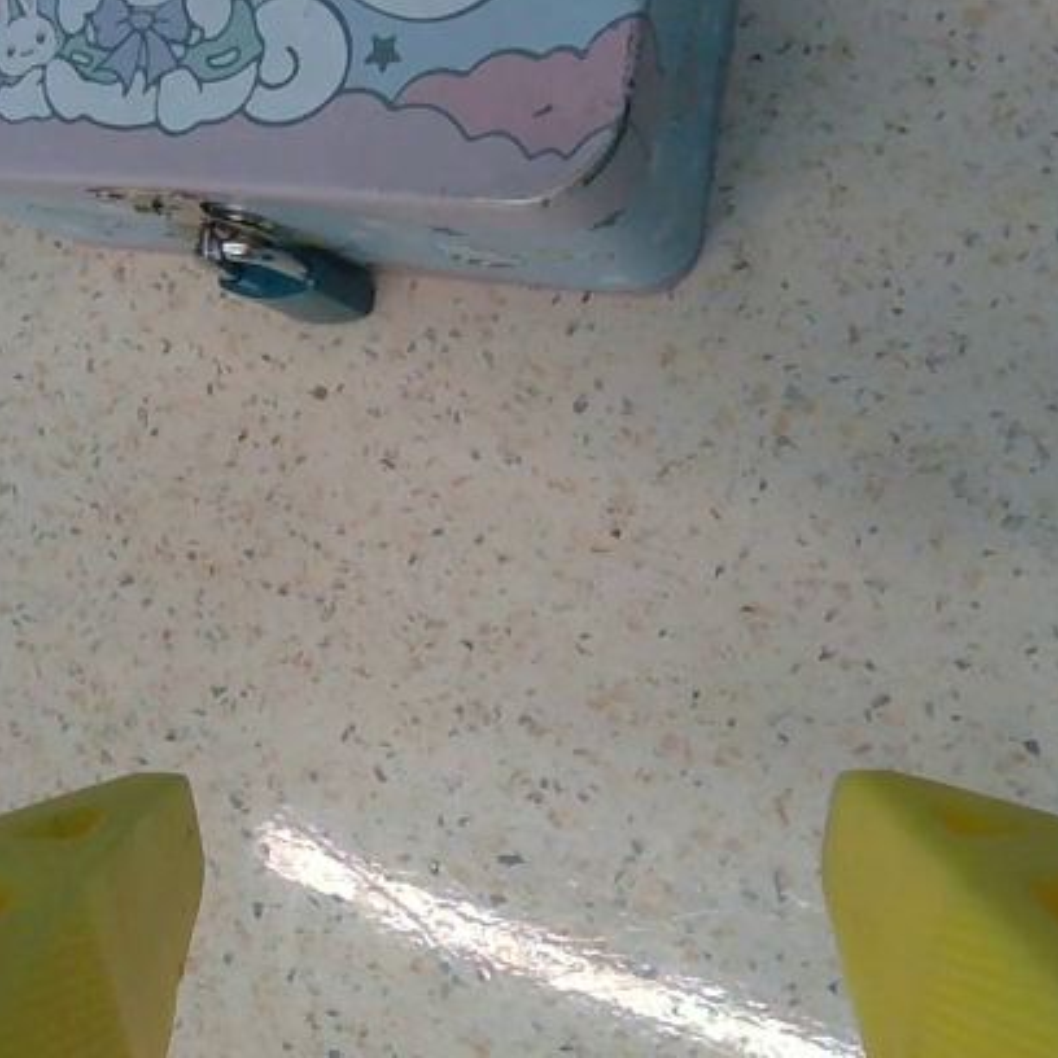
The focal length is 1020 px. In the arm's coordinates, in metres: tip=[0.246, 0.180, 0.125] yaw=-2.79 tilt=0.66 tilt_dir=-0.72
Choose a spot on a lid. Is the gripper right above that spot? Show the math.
Lid: pixel (245, 6)
Going straight down, the gripper lands at: (712, 680)
Error right in the image ≈ -0.057 m
Error up in the image ≈ 0.111 m
Image right, in the arm's axes = (cos(yaw), sin(yaw)) = (cos(-2.79), sin(-2.79)) = (-0.939, -0.344)
Image up, in the arm's axes = (-sin(yaw), cos(yaw)) = (0.344, -0.939)
Move = error right · image right + error up · image up = -0.057 · (-0.939, -0.344) + 0.111 · (0.344, -0.939) = (0.092, -0.085) m
Target = tip + move = (0.246, 0.180) + (0.092, -0.085) = (0.338, 0.095) m
Length of the move = √(0.092² + (-0.085)²) = 0.125 m
Lined up (within 0.02 m)? 0.125 ≥ 0.02, so no
